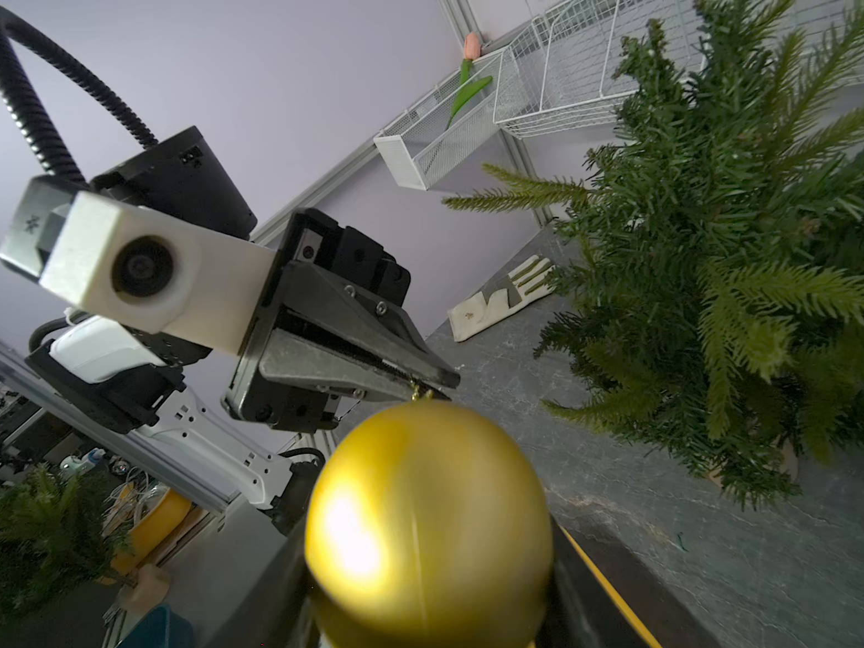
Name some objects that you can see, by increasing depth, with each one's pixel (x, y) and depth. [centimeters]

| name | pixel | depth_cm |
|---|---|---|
| white wire basket | [458, 148] | 69.7 |
| pink tulip | [472, 45] | 74.4 |

